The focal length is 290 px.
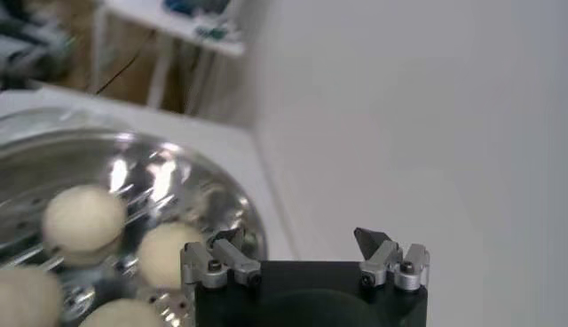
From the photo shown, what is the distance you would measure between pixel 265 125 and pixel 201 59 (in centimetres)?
98.8

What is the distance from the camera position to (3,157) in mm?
285

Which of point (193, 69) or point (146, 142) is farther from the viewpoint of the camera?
point (193, 69)

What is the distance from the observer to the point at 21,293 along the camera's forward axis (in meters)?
0.233

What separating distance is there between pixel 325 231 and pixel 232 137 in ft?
1.429

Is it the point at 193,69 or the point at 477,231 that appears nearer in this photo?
the point at 477,231

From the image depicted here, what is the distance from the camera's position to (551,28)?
306 millimetres

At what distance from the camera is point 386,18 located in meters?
0.522

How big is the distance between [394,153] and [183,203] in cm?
33.1

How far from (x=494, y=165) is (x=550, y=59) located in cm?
12.0

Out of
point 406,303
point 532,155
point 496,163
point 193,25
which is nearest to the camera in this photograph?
point 406,303

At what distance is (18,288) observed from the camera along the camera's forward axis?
0.234m

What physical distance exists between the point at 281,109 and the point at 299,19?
0.839ft

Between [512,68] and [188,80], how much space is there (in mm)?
1685

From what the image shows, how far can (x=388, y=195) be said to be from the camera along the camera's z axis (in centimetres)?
45.7

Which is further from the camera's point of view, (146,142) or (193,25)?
(193,25)

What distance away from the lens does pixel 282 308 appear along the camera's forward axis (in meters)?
0.125

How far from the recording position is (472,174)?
0.354 metres

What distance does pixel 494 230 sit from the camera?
323mm

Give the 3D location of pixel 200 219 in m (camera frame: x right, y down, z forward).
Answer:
(-0.123, 0.077, 0.410)

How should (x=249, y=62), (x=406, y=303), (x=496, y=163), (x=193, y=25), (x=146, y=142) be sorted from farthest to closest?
(x=249, y=62)
(x=193, y=25)
(x=146, y=142)
(x=496, y=163)
(x=406, y=303)

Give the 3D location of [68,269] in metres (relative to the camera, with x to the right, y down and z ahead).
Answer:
(-0.224, 0.107, 0.295)

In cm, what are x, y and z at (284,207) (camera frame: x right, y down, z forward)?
(-0.7, 10.6, 72.2)
